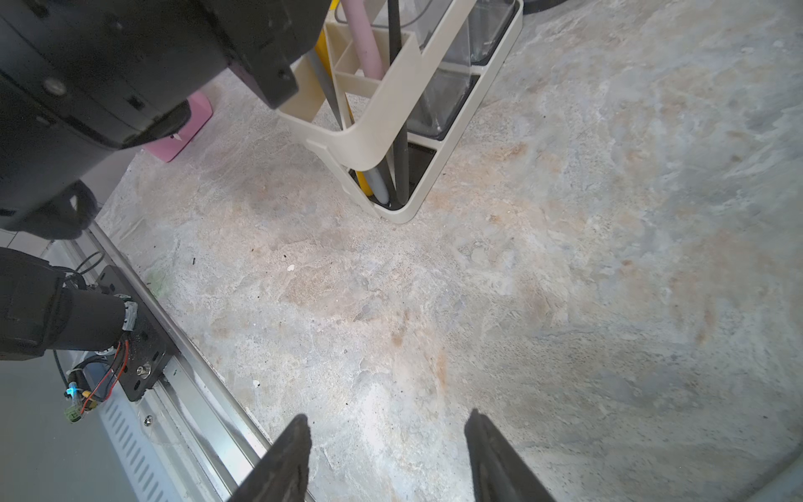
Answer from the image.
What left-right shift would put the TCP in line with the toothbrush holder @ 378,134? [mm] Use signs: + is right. -8
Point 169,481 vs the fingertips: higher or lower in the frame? lower
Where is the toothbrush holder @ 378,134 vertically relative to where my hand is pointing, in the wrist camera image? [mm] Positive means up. 78
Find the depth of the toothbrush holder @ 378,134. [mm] 178
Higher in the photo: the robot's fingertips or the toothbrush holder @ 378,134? the toothbrush holder @ 378,134
